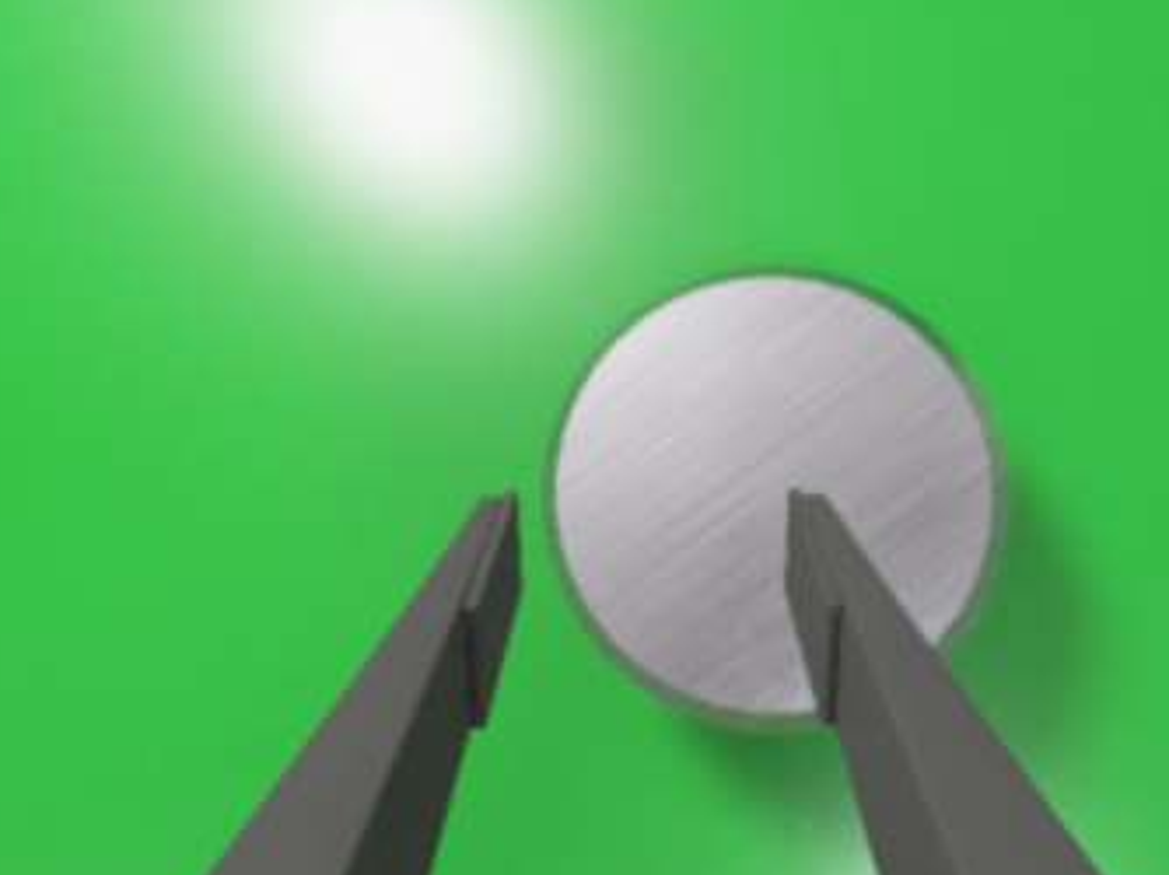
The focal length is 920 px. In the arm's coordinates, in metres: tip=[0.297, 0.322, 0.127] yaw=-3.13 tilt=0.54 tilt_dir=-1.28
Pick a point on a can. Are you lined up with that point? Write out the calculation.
Can: at (719, 467)
Where the gripper would land: (709, 556)
Gap right in the image ≈ 0.002 m
Gap up in the image ≈ 0.015 m
Image right, in the arm's axes = (cos(yaw), sin(yaw)) = (cos(-3.13), sin(-3.13)) = (-1.000, -0.012)
Image up, in the arm's axes = (-sin(yaw), cos(yaw)) = (0.012, -1.000)
Move = gap right · image right + gap up · image up = 0.002 · (-1.000, -0.012) + 0.015 · (0.012, -1.000) = (-0.002, -0.015) m
Goal = tip + move = (0.297, 0.322) + (-0.002, -0.015) = (0.295, 0.307) m
Distance to move = √((-0.002)² + (-0.015)²) = 0.015 m
Lined up (within 0.02 m)? 0.015 < 0.02, so yes
